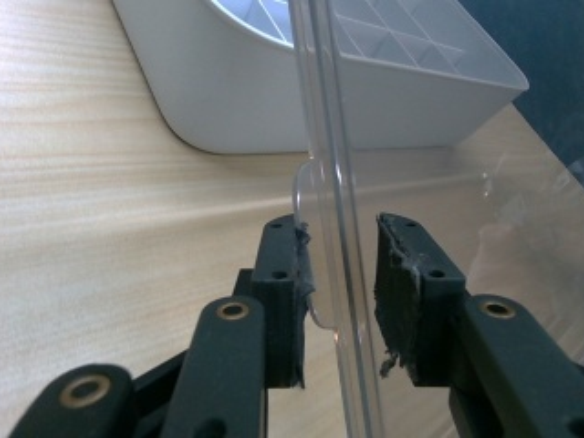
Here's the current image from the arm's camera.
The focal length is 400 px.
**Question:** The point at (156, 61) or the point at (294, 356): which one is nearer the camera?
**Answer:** Of the point at (156, 61) and the point at (294, 356), the shallower in depth is the point at (294, 356).

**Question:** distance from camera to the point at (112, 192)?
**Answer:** Relative to the camera, the point at (112, 192) sits at a depth of 17.9 centimeters.

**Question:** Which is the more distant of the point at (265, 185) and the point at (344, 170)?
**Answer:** Of the point at (265, 185) and the point at (344, 170), the one with the larger depth is the point at (265, 185).

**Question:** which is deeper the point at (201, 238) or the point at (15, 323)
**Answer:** Comparing the point at (201, 238) with the point at (15, 323), the object at greater depth is the point at (201, 238).

